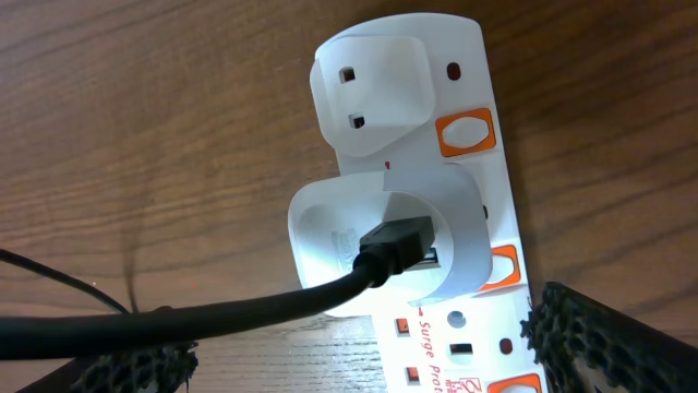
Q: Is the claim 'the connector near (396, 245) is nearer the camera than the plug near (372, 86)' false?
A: no
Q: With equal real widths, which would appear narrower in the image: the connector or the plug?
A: the plug
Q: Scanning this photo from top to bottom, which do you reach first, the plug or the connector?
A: the plug
